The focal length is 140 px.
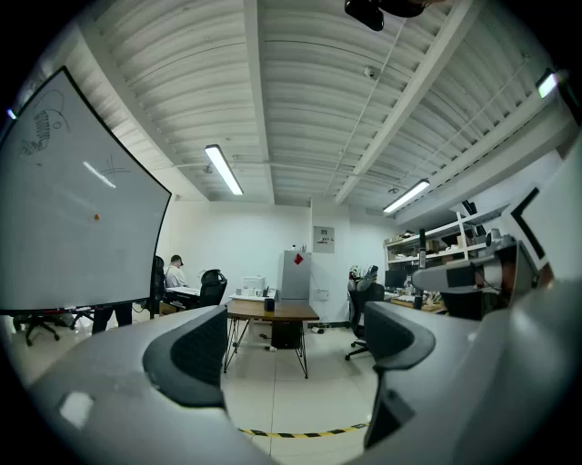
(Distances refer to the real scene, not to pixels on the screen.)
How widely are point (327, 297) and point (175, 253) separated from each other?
3.586 metres

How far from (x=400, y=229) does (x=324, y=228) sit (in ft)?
7.759

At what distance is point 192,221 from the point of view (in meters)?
2.946

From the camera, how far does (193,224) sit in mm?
2921

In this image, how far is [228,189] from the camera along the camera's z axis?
2.930m

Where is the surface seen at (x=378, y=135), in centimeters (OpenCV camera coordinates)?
(105.7, -123.1, 131.9)

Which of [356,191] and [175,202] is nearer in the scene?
[356,191]

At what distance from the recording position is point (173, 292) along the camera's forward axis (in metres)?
1.063

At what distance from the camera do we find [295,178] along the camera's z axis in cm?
249.8

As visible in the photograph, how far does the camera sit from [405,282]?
6.370 feet

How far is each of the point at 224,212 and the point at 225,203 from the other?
0.223 m

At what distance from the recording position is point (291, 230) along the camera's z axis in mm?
3023

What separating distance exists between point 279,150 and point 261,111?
0.761 metres

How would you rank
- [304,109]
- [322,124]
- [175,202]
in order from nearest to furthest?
[304,109] < [322,124] < [175,202]

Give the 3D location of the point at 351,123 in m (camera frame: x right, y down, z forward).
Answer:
(0.695, -1.341, 1.301)

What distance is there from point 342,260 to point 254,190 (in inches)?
96.08

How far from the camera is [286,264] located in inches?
88.68

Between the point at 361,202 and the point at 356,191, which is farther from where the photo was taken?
the point at 361,202

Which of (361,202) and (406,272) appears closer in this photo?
(406,272)

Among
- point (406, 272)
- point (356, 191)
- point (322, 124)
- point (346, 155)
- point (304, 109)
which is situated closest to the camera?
point (304, 109)

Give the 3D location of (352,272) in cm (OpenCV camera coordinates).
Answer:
(66.0, 41.8, 143.9)

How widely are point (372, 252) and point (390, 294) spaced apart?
1.141 m

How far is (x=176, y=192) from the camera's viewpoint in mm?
2988
